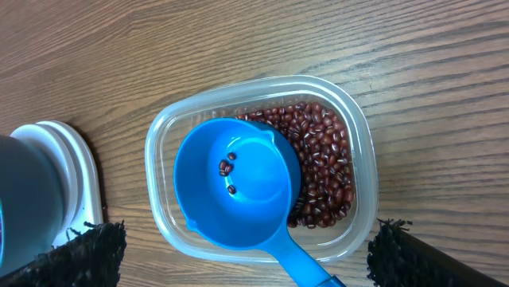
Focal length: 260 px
Question: Say whether the arm needs to shift left or right to align with the bowl at (331, 242). Use a full sentence.
Answer: To grasp the bowl at (331, 242), the jaws have to slide right.

Question: How far does the hand have to reach forward to get level with the bowl at (331, 242)? Use a full sentence.
Answer: The forward offset of the bowl at (331, 242) from the gripper's fingertips along the approach axis is 45 mm.

Question: Does the end effector need a leftward or rightward shift to align with the blue scoop at (239, 219)? Use a full sentence.
Answer: Relative to the gripper, the blue scoop at (239, 219) is on the left.

Question: In the direction the gripper is pointing, how far off is the blue scoop at (239, 219)? Use a full sentence.
Answer: The forward offset of the blue scoop at (239, 219) from the gripper's fingertips along the approach axis is 83 mm.

Question: Tell me whether the bowl at (331, 242) is above or below the gripper axis in the wrist view, and how far. Use a full sentence.
Answer: The TCP, moving up or down in the tool frame to center on the bowl at (331, 242), needs to go 49 mm down.

